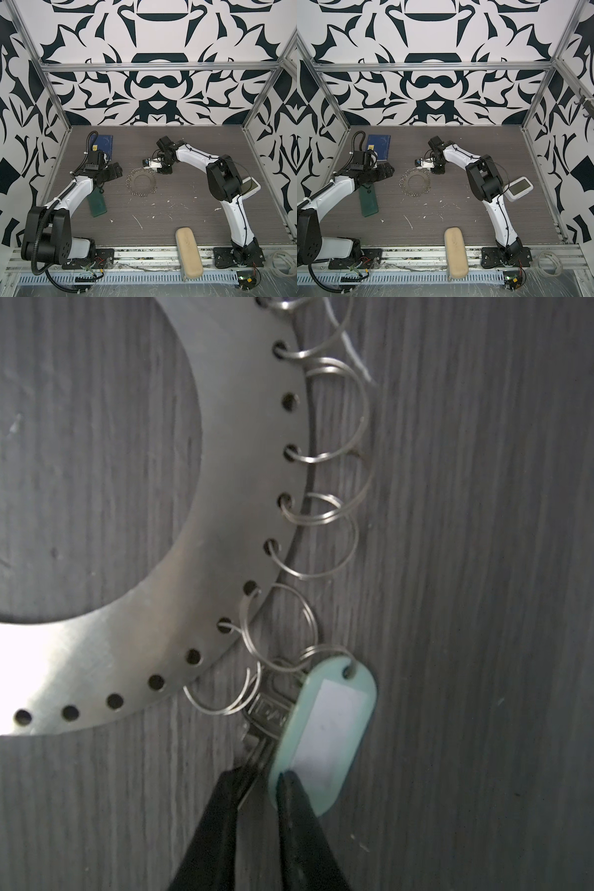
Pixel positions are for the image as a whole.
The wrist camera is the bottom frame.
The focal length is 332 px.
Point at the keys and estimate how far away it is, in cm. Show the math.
Pixel: (327, 724)
Edge pixels: (247, 727), (361, 739)
Apparent span = sqrt((361 - 247)^2 + (739 - 727)^2) = 115 px
Actual span ≈ 3.5 cm
Depth = focal length * actual span / apparent span = 332 * 3.5 / 115 = 10.1 cm
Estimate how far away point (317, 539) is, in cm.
9.4
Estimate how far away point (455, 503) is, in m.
0.098
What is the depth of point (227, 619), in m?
0.093
